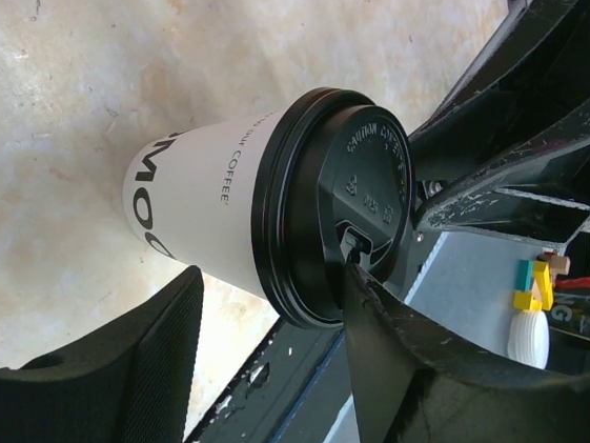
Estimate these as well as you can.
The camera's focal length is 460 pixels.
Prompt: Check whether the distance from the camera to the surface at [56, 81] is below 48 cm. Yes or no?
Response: yes

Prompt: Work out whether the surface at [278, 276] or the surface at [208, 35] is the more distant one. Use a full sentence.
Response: For the surface at [278, 276] versus the surface at [208, 35], the deeper object is the surface at [208, 35].

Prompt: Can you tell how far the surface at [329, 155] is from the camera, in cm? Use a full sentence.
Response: The depth at the surface at [329, 155] is 14.1 cm.

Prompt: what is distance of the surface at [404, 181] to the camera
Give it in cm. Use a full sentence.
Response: By my estimate, the surface at [404, 181] is 17.8 cm from the camera.

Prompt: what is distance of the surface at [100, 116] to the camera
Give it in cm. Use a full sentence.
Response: From the lens, the surface at [100, 116] is about 20.9 cm away.

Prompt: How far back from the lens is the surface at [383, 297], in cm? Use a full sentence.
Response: The surface at [383, 297] has a depth from the camera of 11.4 cm.

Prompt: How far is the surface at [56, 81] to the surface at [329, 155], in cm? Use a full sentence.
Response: In the real scene, the surface at [56, 81] and the surface at [329, 155] are separated by 13.2 cm, point to point.

